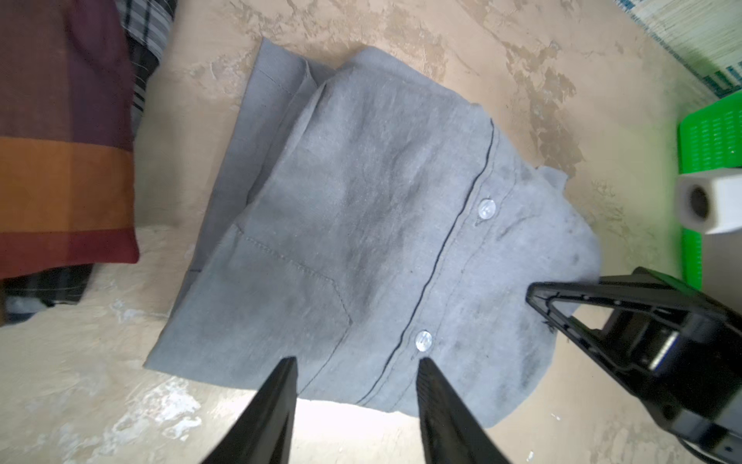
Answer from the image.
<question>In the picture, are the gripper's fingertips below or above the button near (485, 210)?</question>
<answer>below</answer>
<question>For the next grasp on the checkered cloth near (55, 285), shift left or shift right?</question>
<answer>left</answer>
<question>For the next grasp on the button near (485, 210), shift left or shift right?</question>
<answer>right</answer>
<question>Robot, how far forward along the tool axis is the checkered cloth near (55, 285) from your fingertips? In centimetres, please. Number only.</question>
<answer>4.2</answer>
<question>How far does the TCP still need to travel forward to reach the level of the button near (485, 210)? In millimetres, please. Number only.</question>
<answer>93</answer>
